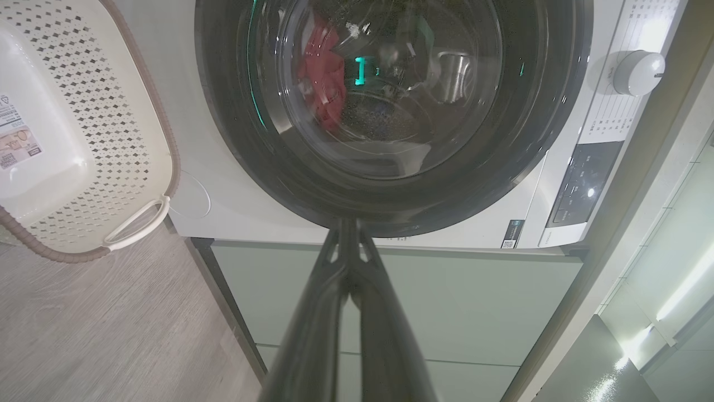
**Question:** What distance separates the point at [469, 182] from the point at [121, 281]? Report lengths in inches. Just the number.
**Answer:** 26.3

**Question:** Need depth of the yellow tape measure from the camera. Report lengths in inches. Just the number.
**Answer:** yellow tape measure not found

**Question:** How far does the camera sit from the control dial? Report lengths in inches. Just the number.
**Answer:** 13.5

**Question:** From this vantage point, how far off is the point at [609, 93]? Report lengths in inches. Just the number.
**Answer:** 14.8

